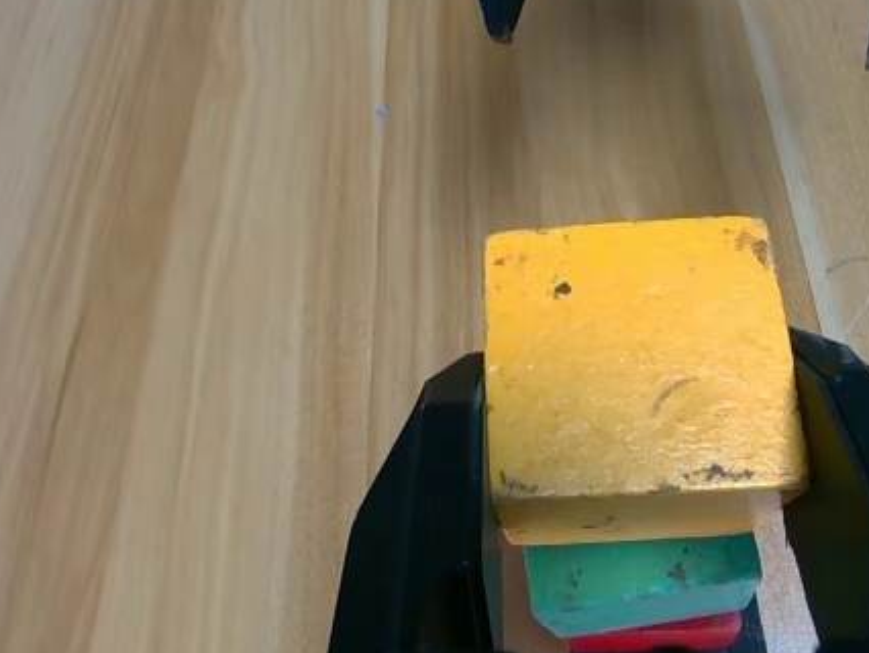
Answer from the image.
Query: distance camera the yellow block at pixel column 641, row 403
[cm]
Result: 10.1
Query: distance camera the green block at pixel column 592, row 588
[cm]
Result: 13.7
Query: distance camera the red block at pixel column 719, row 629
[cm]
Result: 16.8
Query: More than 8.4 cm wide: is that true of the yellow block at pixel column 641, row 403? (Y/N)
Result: N
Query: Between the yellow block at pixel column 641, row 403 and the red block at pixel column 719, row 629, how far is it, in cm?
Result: 9.0
